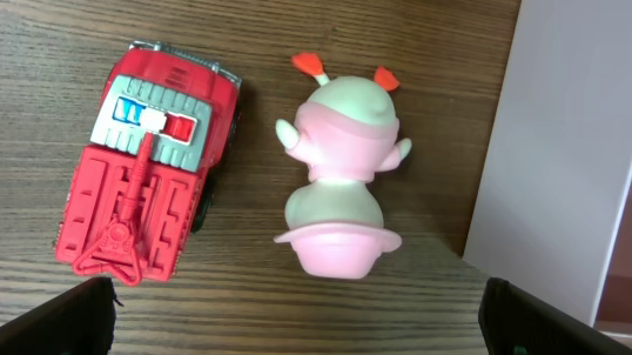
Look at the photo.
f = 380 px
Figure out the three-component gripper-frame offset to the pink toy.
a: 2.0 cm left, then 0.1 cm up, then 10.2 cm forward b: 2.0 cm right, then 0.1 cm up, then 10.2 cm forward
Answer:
b
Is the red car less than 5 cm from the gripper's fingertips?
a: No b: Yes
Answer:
a
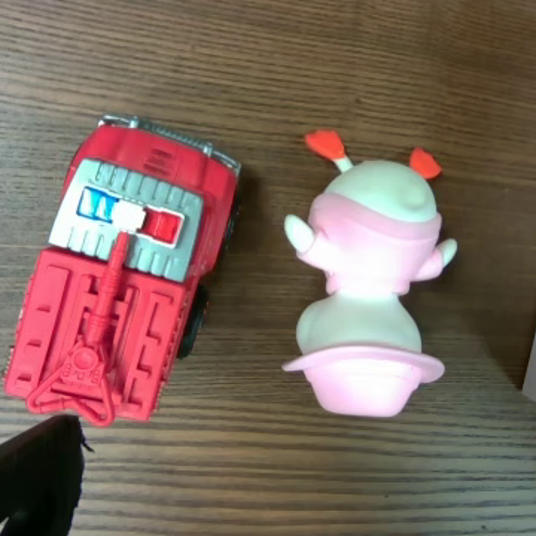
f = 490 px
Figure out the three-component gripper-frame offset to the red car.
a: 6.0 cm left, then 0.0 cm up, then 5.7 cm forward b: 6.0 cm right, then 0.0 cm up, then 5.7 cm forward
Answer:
a
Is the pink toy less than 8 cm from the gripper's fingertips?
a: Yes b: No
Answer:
b
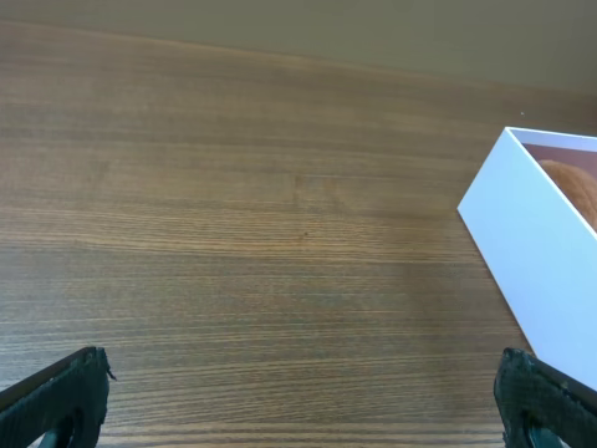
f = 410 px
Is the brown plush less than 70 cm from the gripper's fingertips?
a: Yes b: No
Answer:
a
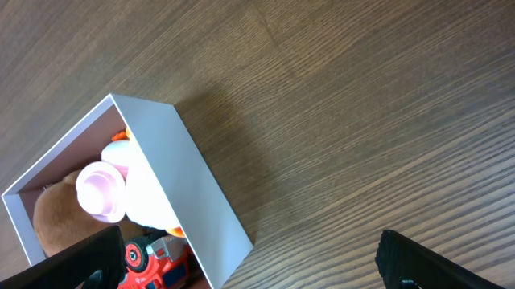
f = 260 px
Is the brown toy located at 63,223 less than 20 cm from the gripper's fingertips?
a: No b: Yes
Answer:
a
